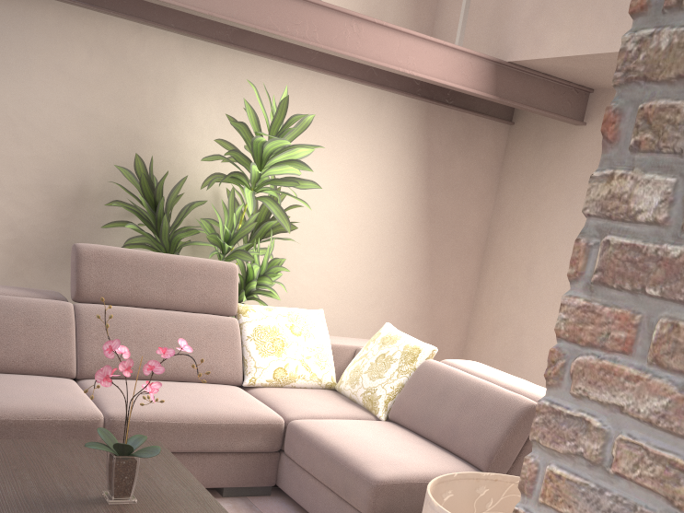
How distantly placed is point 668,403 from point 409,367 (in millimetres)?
3032

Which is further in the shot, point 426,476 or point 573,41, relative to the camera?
point 573,41

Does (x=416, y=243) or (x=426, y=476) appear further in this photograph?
(x=416, y=243)

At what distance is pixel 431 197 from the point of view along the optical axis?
5809mm

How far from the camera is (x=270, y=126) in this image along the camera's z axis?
452 cm

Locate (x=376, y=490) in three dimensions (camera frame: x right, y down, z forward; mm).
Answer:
(126, 844, 2964)

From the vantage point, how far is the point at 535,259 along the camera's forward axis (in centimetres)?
560

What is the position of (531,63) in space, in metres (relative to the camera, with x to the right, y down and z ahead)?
(1.06, -1.04, 4.97)

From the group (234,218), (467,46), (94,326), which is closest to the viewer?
(94,326)

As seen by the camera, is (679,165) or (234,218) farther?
(234,218)

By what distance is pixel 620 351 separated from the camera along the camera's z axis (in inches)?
40.1

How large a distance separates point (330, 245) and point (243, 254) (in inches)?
45.6

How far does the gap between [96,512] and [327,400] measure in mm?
1820

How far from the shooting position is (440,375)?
376cm

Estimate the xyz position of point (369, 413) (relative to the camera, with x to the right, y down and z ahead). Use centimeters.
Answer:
(13, 73, 393)

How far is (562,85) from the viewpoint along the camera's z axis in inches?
209

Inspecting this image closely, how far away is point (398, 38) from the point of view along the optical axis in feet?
15.5

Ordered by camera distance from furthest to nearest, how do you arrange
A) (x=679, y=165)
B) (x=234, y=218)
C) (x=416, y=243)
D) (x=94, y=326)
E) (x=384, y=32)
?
1. (x=416, y=243)
2. (x=384, y=32)
3. (x=234, y=218)
4. (x=94, y=326)
5. (x=679, y=165)

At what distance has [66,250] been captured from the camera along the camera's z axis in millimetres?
4734

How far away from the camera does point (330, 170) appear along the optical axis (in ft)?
17.8

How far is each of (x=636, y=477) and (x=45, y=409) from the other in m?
2.68

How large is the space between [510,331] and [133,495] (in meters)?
3.68

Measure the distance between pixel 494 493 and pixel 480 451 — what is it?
1681 mm
